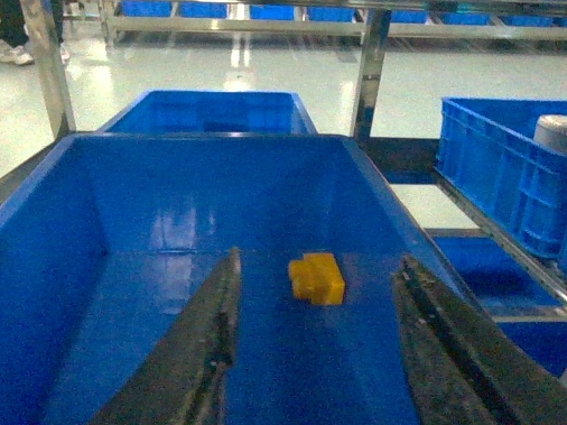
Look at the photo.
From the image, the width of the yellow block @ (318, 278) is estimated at 2.6 in.
